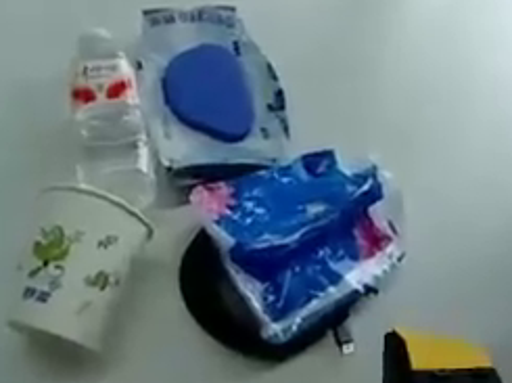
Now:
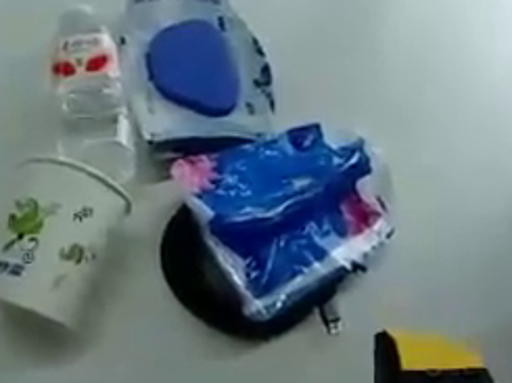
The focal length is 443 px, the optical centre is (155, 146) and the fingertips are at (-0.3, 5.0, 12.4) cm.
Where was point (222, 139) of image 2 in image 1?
[239, 166]
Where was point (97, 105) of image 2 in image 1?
[117, 132]
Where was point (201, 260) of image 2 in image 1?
[219, 284]
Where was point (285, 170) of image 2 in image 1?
[300, 196]
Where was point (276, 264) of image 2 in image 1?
[292, 289]
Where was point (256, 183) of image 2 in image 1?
[272, 209]
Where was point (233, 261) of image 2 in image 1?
[252, 287]
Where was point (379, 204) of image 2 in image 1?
[390, 228]
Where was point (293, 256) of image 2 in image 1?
[309, 280]
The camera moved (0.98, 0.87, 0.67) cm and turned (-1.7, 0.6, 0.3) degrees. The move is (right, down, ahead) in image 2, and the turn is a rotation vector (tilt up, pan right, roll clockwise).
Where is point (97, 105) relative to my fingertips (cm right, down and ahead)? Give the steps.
In image 1: (117, 132)
Lens distortion: too large to triangulate
Estimated depth ~ 28.6 cm
Right of the camera = (x - centre x) * depth / focal length = (97 - 155) * 28.6 / 443 = -3.7 cm
Down from the camera = (y - centre y) * depth / focal length = (105 - 146) * 28.6 / 443 = -2.6 cm
Offset = (right, down, depth) - fingertips = (-3.7, -2.6, 28.6) - (-0.3, 5.0, 12.4) = (-3.4, -7.6, 16.2) cm
Would the fingertips close on that exact spot? no
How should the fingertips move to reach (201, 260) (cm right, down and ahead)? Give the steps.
In image 1: (219, 284)
Lens distortion: too large to triangulate
Estimated depth ~ 26.5 cm
Right of the camera ~ 2.8 cm
Down from the camera ~ 7.0 cm
Offset = (right, down, depth) - fingertips = (2.8, 7.0, 26.5) - (-0.3, 5.0, 12.4) = (3.1, 2.0, 14.1) cm
Would the fingertips close on that exact spot? no
